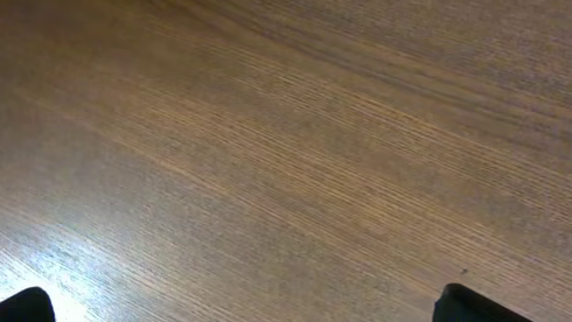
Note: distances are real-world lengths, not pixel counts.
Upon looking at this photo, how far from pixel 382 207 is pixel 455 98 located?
0.262 ft

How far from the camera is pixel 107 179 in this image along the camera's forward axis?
10.17 inches

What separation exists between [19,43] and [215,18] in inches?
6.39

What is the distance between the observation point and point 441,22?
249 millimetres

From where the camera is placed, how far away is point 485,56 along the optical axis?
0.797 feet

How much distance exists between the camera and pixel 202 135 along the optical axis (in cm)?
25.5

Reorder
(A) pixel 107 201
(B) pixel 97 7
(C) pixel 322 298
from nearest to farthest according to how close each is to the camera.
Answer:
(C) pixel 322 298 < (A) pixel 107 201 < (B) pixel 97 7

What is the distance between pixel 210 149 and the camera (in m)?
0.253

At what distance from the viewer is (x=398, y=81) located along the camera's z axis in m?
0.246

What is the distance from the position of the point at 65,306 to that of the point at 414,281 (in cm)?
23.3

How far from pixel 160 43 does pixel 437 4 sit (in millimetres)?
187

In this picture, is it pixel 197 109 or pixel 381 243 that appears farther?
pixel 197 109

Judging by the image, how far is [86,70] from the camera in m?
0.273

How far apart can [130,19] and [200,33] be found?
0.058m

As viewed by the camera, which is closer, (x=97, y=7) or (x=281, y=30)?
(x=281, y=30)

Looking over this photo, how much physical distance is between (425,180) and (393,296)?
72 millimetres

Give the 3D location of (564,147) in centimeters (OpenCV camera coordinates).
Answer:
(15.8, -0.7, 23.0)

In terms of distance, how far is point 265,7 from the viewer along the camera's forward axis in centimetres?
26.4

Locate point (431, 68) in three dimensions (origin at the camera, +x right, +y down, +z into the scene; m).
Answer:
(0.089, -0.057, 0.245)

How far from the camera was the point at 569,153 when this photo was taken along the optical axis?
0.230m

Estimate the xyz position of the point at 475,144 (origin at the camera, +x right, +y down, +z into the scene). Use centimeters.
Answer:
(11.2, -1.0, 23.6)

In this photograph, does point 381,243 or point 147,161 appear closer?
point 381,243

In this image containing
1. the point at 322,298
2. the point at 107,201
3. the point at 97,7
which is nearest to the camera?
the point at 322,298
